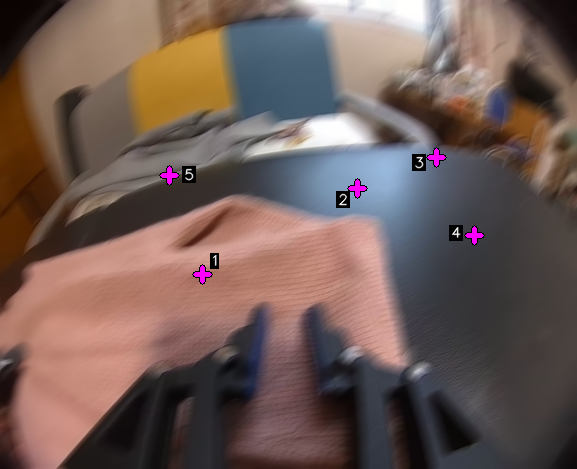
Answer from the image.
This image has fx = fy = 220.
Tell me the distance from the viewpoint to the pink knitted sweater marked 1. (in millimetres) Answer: 123 millimeters.
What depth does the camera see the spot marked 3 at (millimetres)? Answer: 266 millimeters.
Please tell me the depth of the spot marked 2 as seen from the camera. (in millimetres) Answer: 218 millimeters.
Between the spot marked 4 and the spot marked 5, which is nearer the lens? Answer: The spot marked 4.
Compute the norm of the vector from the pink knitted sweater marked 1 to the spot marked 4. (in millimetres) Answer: 236 millimeters.
